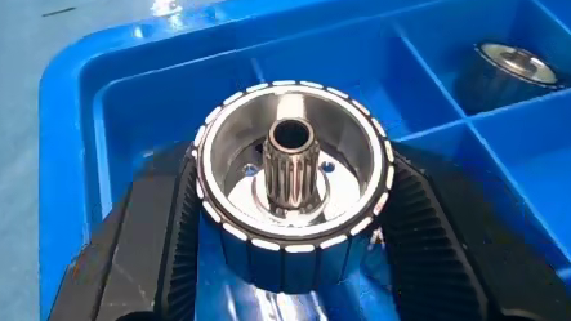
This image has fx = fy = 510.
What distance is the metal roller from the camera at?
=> about 9 cm
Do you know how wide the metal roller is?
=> about 3 cm
